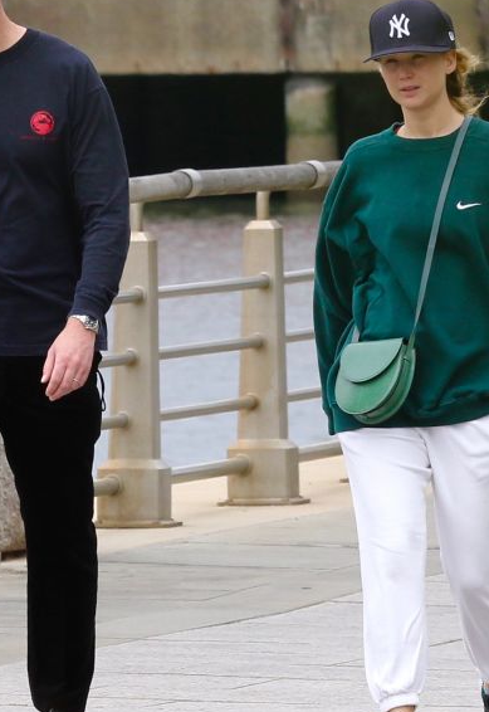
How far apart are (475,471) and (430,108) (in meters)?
0.68

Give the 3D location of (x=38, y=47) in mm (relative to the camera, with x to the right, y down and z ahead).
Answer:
(-383, -574, 11949)

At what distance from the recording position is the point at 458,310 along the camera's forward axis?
11.8 metres

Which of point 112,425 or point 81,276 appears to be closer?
point 81,276

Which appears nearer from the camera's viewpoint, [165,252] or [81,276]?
[81,276]

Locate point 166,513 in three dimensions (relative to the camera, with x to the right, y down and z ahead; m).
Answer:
(-0.25, 0.51, 20.69)

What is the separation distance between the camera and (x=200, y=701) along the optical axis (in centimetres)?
1367

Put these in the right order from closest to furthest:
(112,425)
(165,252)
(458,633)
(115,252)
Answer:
1. (115,252)
2. (458,633)
3. (112,425)
4. (165,252)

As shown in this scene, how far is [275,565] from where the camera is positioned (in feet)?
60.5

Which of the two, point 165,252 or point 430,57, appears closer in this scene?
point 430,57

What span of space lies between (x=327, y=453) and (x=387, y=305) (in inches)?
457

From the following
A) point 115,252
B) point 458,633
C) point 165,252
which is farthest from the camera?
point 165,252

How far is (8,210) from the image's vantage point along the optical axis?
466 inches

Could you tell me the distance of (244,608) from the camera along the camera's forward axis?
16658 millimetres

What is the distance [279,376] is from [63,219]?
10005 millimetres

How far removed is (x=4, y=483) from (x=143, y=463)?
6.43 ft

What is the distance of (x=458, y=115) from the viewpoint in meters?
12.0

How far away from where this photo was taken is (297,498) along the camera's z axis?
21.9 meters

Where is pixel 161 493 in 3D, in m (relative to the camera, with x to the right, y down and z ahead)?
(-0.27, 0.44, 20.58)

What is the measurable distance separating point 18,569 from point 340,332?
631 centimetres

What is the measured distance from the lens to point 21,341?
11.9 metres

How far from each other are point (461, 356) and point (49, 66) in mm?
933

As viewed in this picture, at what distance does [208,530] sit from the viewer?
20.4 meters
